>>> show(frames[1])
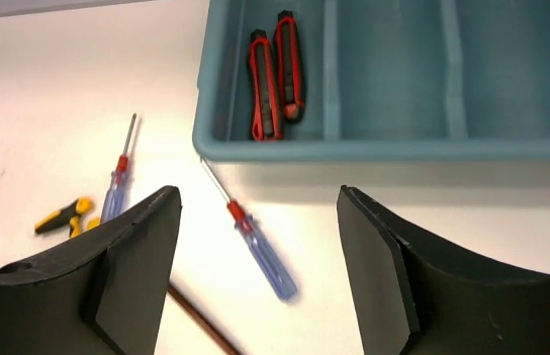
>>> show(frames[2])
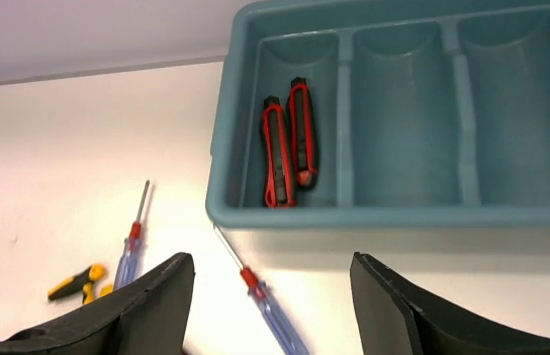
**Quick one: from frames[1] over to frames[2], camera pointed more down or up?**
up

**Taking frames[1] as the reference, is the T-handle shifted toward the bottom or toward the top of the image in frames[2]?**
toward the bottom

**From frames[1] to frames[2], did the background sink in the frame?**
yes

